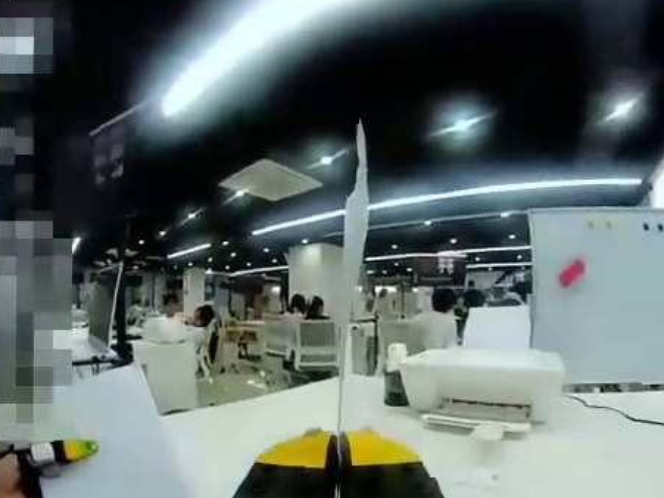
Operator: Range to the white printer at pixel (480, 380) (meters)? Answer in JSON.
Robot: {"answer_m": 0.620}
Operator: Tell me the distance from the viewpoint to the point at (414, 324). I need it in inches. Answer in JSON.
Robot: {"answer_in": 90.3}
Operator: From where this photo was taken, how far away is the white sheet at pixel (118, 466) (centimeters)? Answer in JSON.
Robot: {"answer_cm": 23.7}
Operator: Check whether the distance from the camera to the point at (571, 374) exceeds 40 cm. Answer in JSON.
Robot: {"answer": true}
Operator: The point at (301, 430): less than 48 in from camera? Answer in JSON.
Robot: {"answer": true}
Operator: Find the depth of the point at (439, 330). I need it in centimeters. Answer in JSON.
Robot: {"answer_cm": 220.3}
